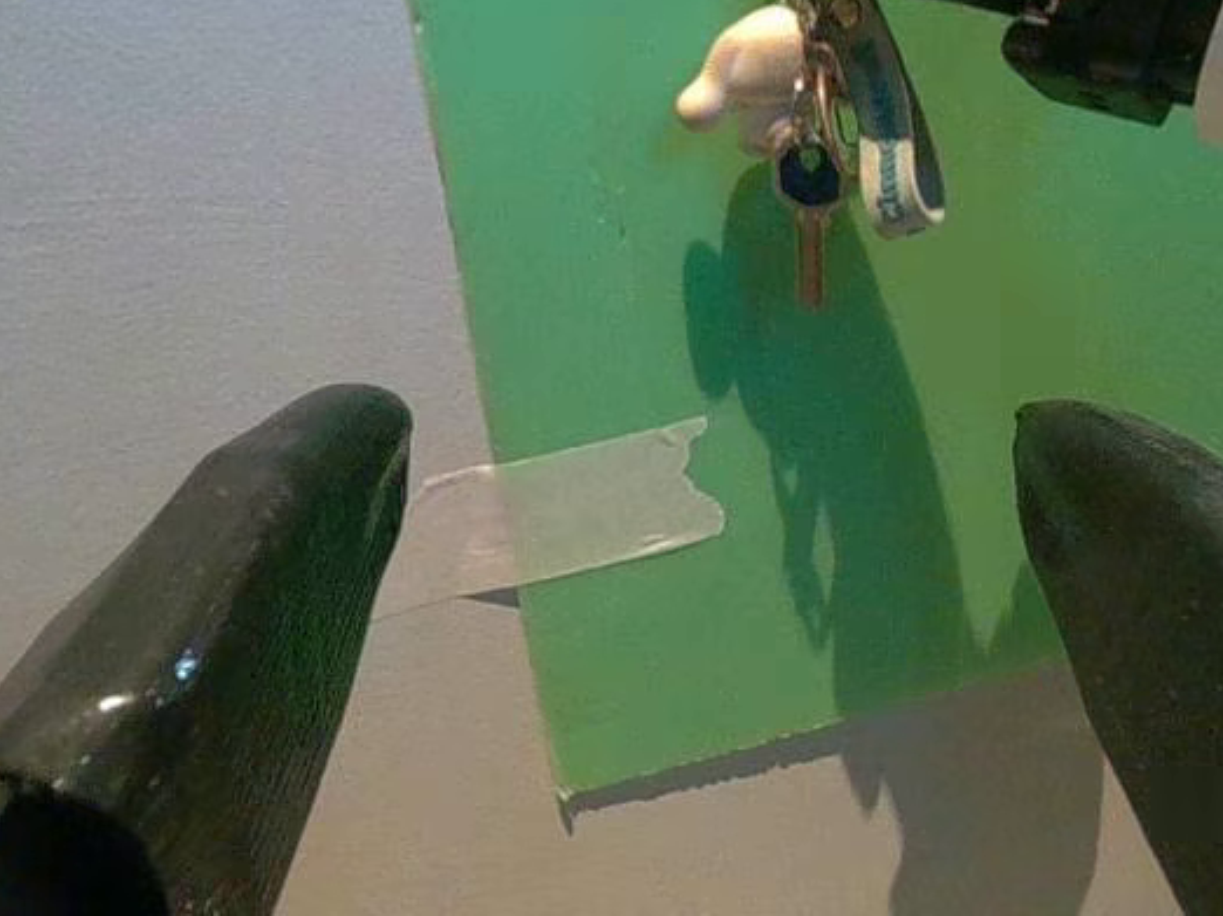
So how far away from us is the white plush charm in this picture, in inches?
approximately 9.5 inches
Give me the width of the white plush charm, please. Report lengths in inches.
approximately 1.0 inches
